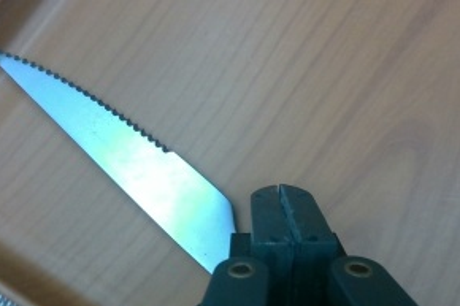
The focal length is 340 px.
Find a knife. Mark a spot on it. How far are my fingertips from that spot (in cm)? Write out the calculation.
Where the fingertips would meet: pixel (281, 210), depth: about 11.2 cm
Knife: pixel (167, 187), depth: about 11.2 cm
Ahead = object depth - fingertip depth = 11.2 - 11.2 = 0.0 cm
Right of the fingertips: about -3.7 cm
Down from the fingertips: about -0.7 cm
Total distance = sqrt(ahead^2 + right^2 + down^2) = sqrt(0.0^2 + (-3.7)^2 + (-0.7)^2) = 3.8 cm
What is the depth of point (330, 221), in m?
0.112
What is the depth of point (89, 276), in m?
0.108
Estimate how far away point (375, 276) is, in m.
0.068
